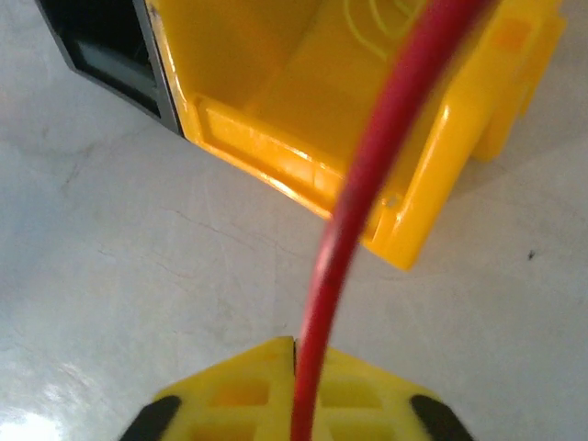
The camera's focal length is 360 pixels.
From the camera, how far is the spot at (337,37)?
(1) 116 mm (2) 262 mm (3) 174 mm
3

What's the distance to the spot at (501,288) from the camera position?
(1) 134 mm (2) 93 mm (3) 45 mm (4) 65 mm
1

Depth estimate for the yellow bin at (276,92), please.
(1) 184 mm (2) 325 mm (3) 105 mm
1

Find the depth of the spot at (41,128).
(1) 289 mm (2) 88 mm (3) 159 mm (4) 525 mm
1

